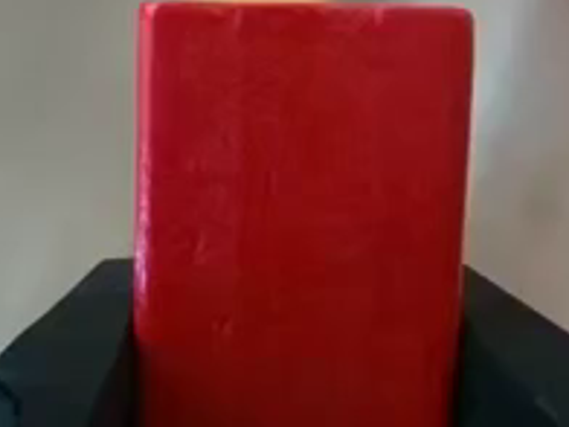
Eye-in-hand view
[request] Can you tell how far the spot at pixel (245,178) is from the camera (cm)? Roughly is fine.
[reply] 8 centimetres
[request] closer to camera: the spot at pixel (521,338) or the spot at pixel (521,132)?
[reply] the spot at pixel (521,338)
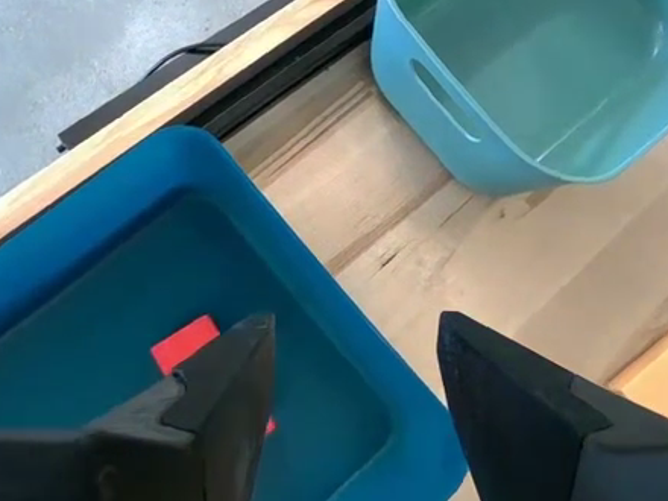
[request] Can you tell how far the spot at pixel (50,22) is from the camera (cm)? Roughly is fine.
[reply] 111 centimetres
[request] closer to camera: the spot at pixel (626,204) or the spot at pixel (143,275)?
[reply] the spot at pixel (143,275)
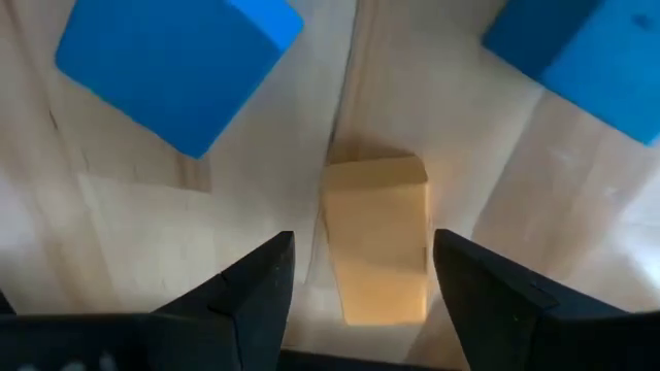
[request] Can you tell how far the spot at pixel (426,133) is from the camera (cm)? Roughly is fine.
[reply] 10 centimetres
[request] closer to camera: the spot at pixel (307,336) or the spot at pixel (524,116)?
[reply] the spot at pixel (524,116)
